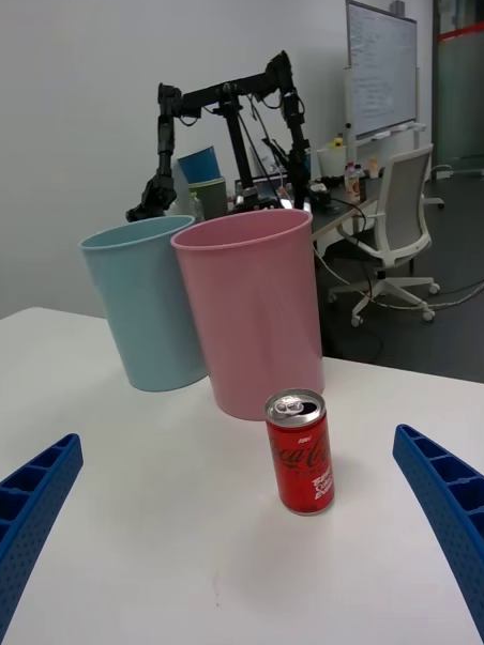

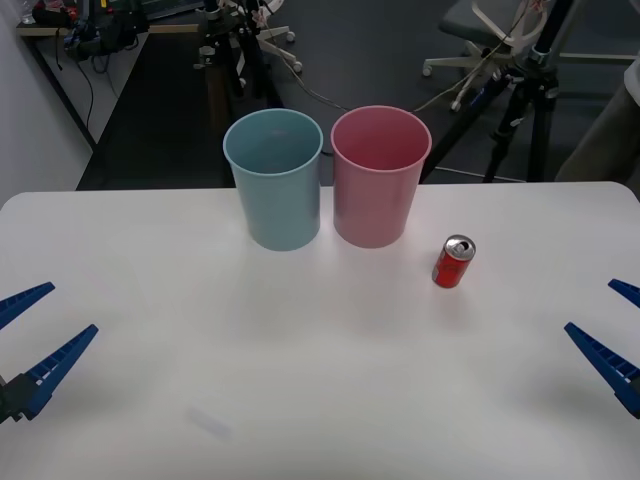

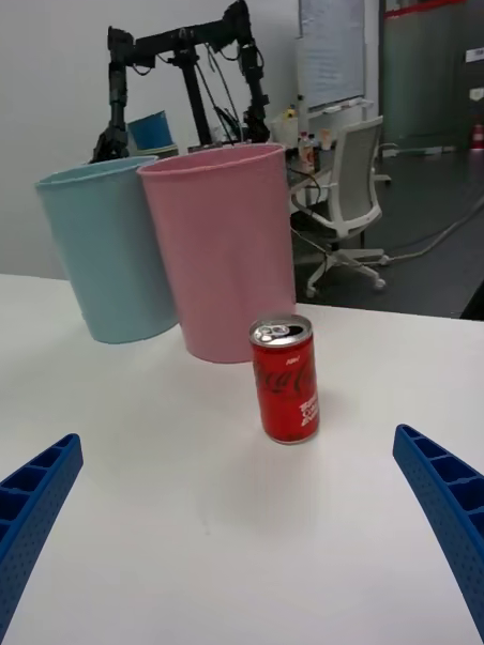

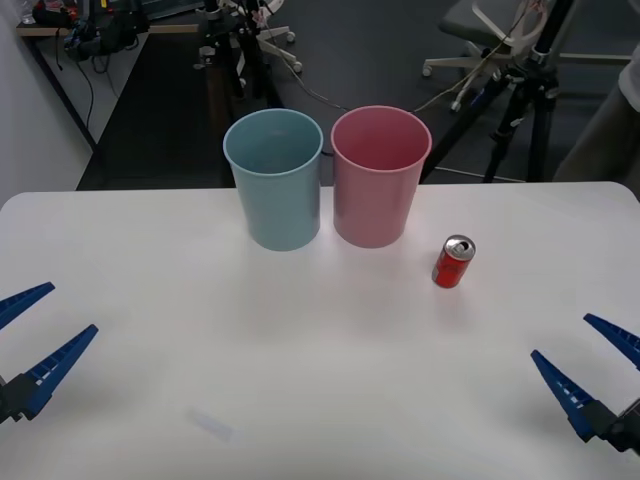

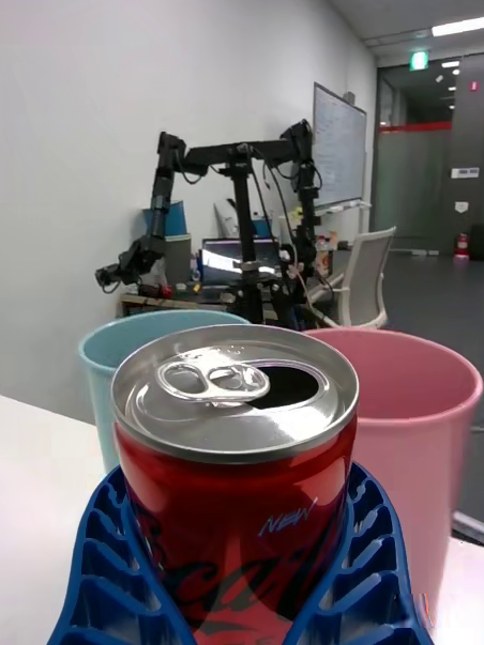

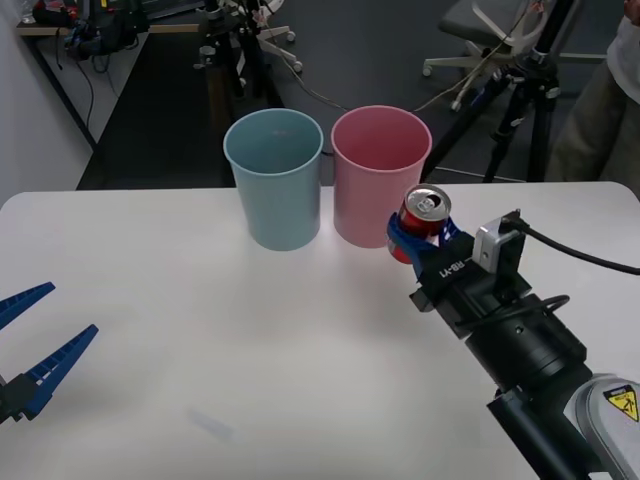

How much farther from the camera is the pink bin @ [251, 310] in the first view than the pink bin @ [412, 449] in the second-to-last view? 20 cm
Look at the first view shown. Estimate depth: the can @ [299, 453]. ~34 cm
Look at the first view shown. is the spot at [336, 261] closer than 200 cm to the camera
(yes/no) no
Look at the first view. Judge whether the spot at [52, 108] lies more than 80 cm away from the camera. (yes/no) yes
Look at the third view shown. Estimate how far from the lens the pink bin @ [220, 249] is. ~43 cm
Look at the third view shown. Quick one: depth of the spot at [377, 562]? ~27 cm
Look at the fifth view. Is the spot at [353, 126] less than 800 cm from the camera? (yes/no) yes
